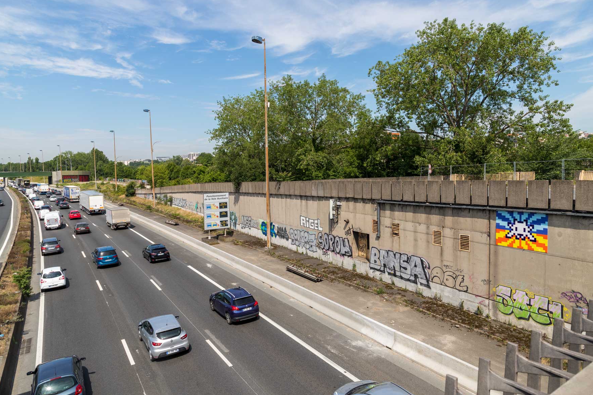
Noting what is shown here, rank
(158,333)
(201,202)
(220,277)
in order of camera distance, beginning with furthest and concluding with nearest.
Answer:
(201,202) > (220,277) > (158,333)

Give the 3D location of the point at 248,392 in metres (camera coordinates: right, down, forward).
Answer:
(-1.53, 6.27, 11.14)

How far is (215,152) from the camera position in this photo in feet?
203

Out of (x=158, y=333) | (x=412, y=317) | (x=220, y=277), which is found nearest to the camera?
(x=158, y=333)

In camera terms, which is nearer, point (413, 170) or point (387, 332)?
point (387, 332)

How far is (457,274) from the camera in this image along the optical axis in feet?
57.2

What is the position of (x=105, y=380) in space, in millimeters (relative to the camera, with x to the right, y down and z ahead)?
(-6724, 6425, 12171)

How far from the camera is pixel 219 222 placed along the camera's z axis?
3831cm

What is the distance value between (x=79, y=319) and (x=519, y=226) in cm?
2153

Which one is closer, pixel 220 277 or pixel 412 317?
pixel 412 317

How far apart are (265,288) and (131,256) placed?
15559mm

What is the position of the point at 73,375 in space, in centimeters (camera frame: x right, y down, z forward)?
(-691, 553, 1073)

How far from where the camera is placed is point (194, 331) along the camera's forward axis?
1592cm

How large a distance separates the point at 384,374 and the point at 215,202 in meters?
29.5

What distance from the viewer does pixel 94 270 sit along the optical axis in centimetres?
2679

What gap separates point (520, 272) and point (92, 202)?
2521 inches

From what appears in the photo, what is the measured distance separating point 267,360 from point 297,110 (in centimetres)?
3331

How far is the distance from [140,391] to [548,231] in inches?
648

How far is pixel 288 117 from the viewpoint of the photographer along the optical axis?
40.8 metres

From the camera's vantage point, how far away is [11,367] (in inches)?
519

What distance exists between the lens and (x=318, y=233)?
2815 cm

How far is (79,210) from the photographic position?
6820 cm

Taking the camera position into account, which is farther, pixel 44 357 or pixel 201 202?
pixel 201 202
